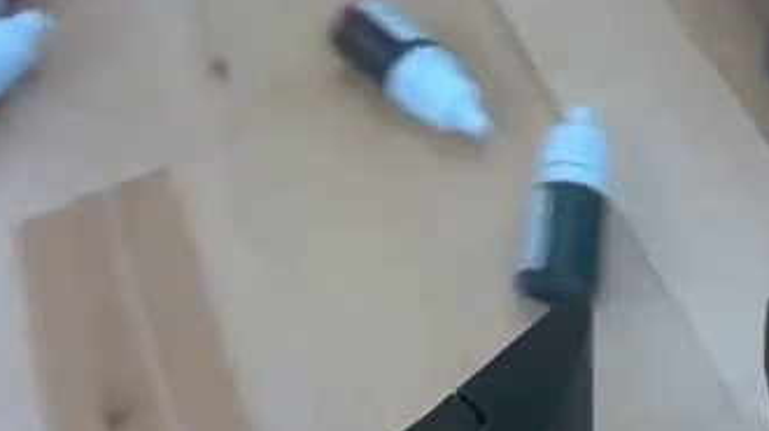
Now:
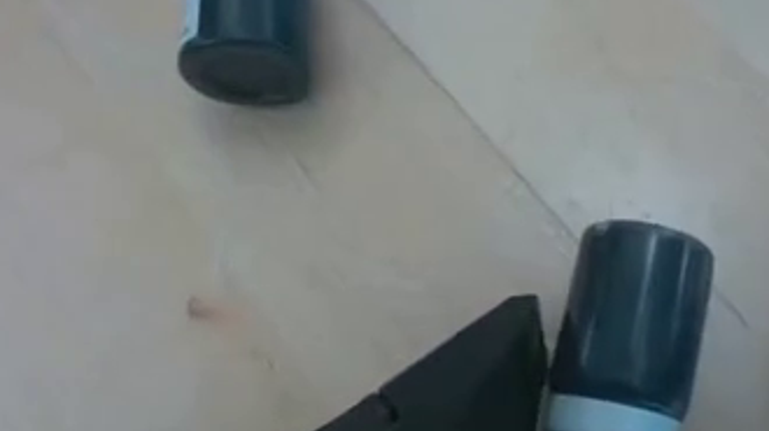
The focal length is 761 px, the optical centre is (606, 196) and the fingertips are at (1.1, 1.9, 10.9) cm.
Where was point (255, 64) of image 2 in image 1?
[563, 285]
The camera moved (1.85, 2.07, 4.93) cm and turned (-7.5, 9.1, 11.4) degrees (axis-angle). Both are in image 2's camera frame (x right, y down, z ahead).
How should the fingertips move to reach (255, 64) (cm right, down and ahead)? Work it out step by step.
In image 1: (563, 285)
Lens distortion: small
Corrected for the turn = (563, 285) rotated by (7.5, -9.1, -11.4) degrees = (450, 205)
Disparity in x = 450 − 255 = 195 px
Pixels from centre = 450 − 606 = -156 px
Depth = (focal length × move right − pixels from centre × move ahead) / disparity = (761 × 1.85 − (-156) × 4.93) / 195 = (1407.85 − (-769.08)) / 195 = 2176.93 / 195 = 11.2 cm
Right of the camera = (x − centre x) × depth / focal length = (255 − 606) × 11.2 / 761 = -5.2 cm
Down from the camera = (y − centre y) × depth / focal length = (64 − 196) × 11.2 / 761 = -1.9 cm
From the fingertips = (right, down, depth) − fingertips = (-5.2, -1.9, 11.2) − (1.1, 1.9, 10.9) = (-6.3, -3.8, 0.3) cm
Would closing now pinch that exact spot? no
